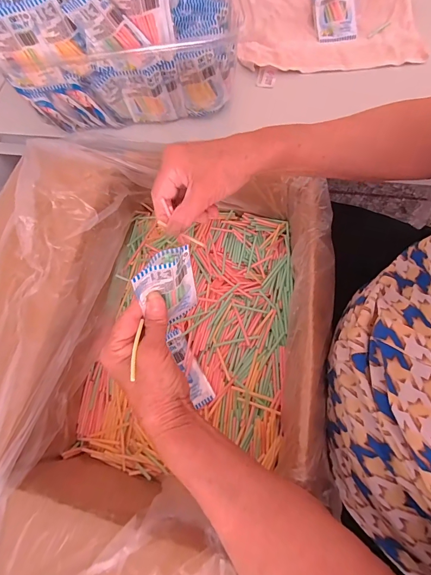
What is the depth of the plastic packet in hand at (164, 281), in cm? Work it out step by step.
Edges: (171, 248), (171, 321)
Physical size ~ 7.5 cm
Apparent size = 321 - 248 = 73 px
Focal length ~ 320 px
Distance from the camera = focal length * physical size / apparent size = 320 * 7.5 / 73 = 32.9 cm
